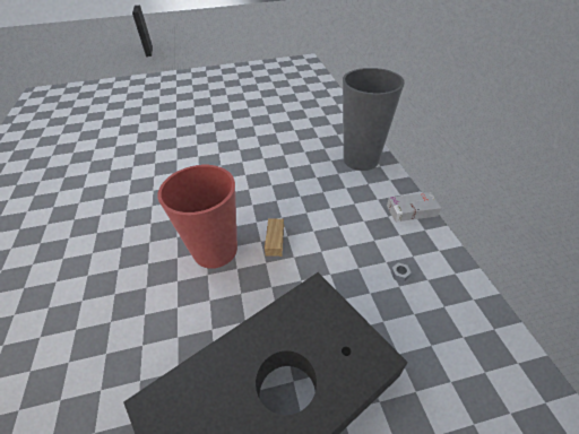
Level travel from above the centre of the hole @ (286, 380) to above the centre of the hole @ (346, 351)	0.051 metres
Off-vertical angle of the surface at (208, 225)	7 deg
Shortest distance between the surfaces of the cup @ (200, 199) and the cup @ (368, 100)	0.173 metres
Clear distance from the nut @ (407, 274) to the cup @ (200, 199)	0.161 metres
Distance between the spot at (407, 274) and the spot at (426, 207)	0.096 metres
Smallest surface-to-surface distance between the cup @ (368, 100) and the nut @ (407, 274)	0.160 metres
